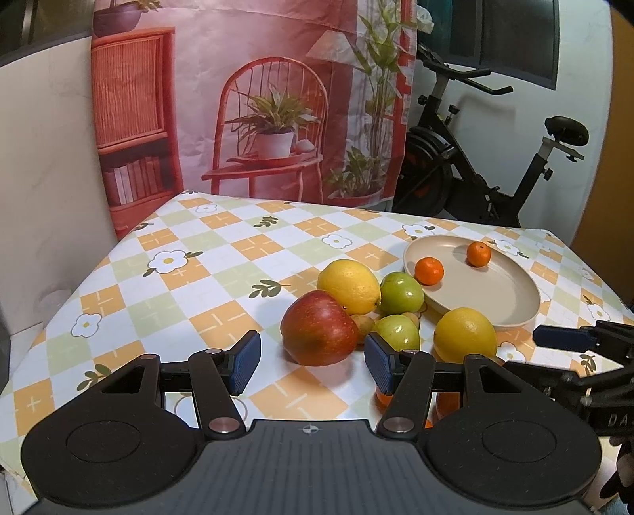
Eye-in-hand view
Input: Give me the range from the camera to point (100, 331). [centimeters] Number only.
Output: 24.9
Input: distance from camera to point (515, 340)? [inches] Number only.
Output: 10.7
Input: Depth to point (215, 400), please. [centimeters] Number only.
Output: 7.1
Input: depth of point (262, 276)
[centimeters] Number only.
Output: 35.0
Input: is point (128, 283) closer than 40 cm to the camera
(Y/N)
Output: Y.
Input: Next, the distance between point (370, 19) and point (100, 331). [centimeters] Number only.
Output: 124.3
